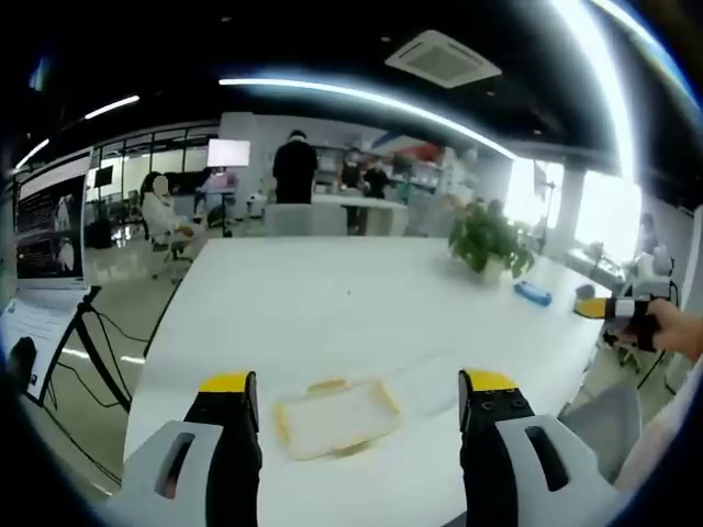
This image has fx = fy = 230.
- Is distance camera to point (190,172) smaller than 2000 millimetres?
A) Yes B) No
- B
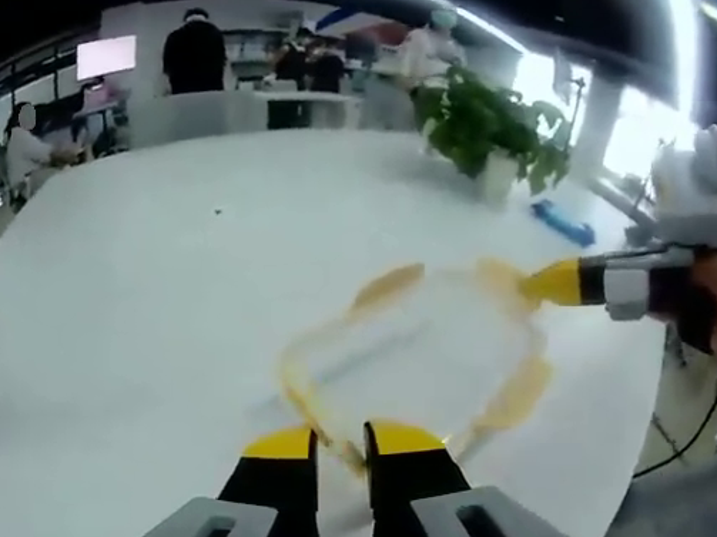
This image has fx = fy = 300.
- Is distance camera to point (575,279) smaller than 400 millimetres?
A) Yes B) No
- A
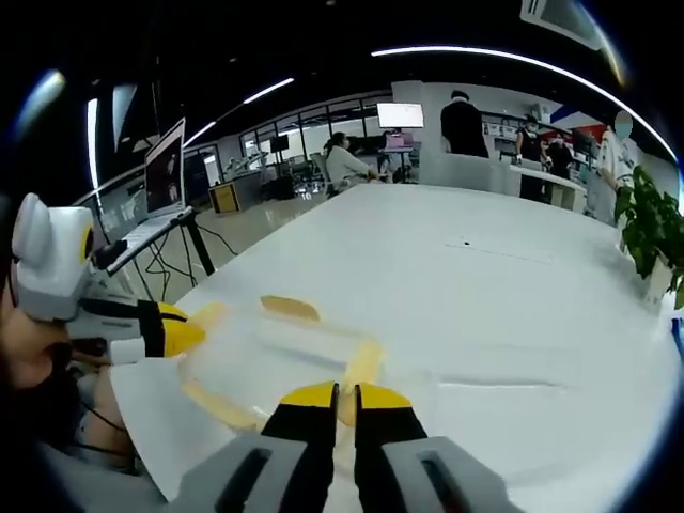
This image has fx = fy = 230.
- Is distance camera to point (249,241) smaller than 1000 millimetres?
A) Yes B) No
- B
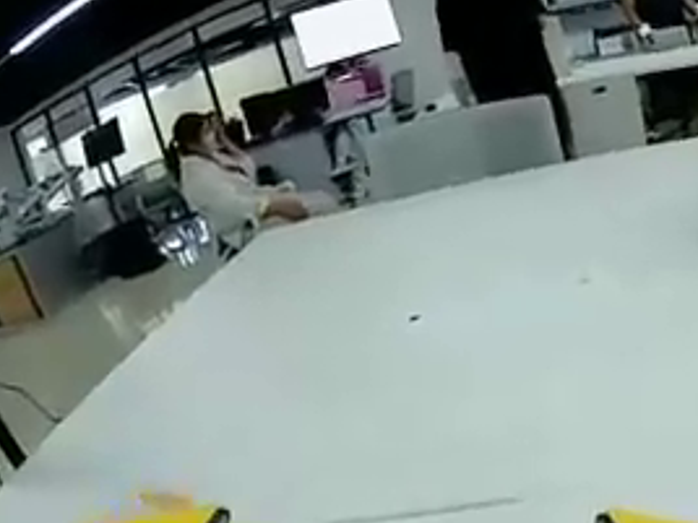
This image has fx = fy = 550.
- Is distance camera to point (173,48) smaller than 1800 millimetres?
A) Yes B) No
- B
